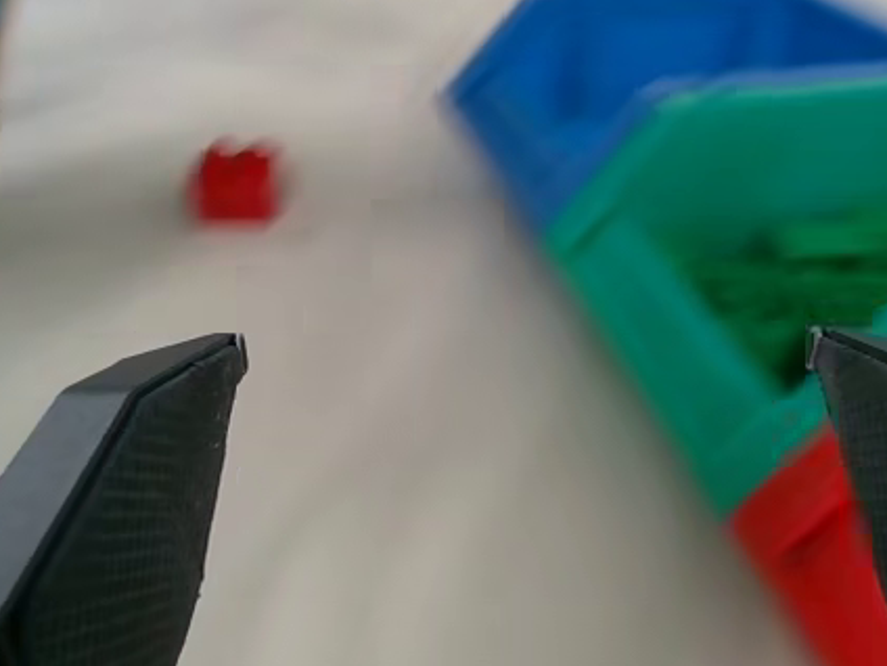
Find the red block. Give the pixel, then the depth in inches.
x=235, y=183, 12.5 in
